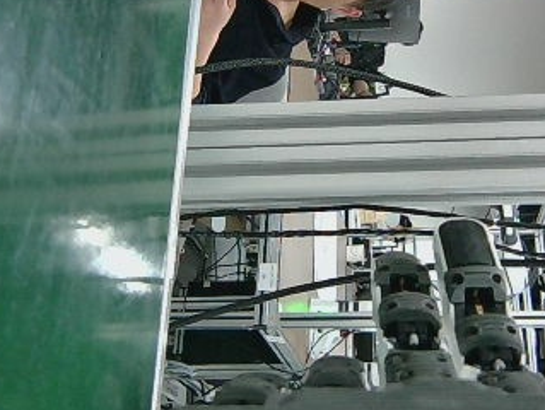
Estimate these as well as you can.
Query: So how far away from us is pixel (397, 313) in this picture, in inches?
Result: 9 inches
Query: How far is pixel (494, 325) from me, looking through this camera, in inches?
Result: 8 inches
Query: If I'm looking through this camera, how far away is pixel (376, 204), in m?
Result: 0.44 metres
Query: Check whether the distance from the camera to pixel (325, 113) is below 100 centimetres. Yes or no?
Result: yes
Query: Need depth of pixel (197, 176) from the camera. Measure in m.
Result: 0.44 metres
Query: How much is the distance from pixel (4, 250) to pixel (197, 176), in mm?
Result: 263 millimetres
